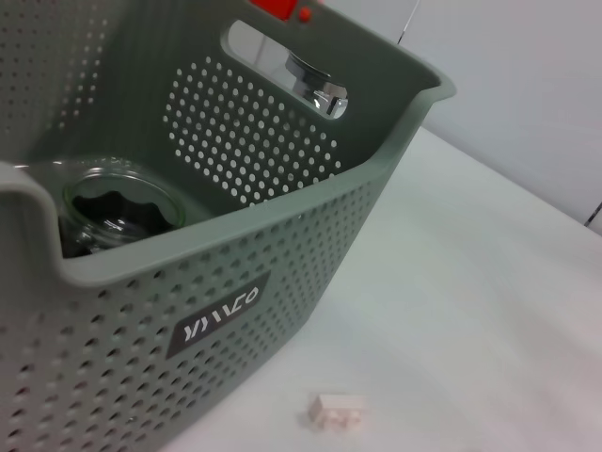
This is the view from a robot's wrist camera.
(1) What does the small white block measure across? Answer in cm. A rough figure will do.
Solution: 2 centimeters
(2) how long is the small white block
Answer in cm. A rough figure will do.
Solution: 3 centimeters
